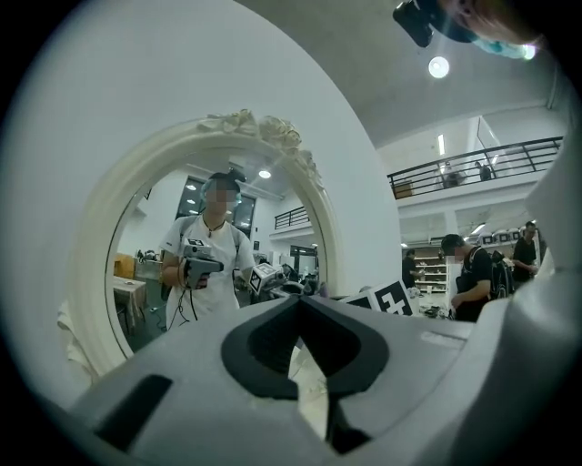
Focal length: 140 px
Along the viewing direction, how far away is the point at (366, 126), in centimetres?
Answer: 330.1
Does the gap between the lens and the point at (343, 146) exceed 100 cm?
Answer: No.
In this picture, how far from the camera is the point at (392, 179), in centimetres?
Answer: 327.9
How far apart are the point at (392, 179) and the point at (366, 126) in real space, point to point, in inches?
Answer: 72.1
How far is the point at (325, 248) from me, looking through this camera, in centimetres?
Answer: 37.5
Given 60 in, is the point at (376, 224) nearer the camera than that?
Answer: Yes.
